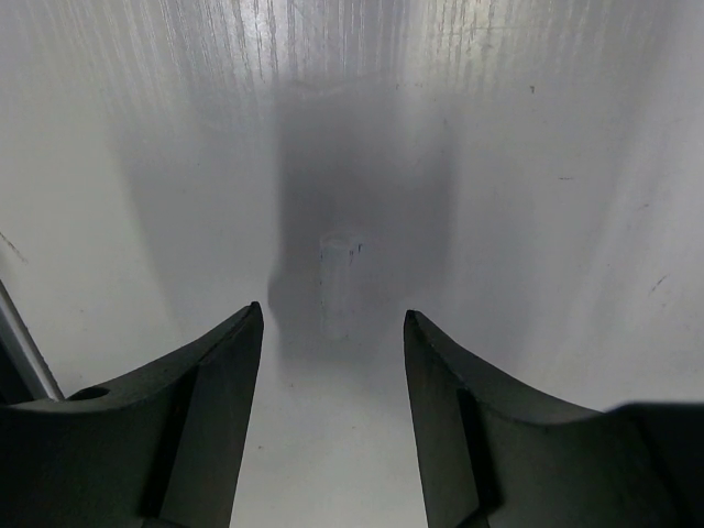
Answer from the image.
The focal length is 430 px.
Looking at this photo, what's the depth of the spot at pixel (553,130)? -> 12.6cm
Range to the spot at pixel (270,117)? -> 12.8cm
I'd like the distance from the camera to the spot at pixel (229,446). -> 11.1cm
